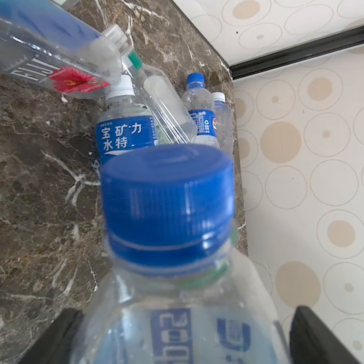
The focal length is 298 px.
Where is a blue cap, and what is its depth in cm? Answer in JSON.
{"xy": [167, 204], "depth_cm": 6.0}
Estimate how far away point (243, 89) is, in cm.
85.7
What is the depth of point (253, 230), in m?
0.792
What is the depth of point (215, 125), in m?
0.483
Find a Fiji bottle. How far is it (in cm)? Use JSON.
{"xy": [34, 43], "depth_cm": 21.3}
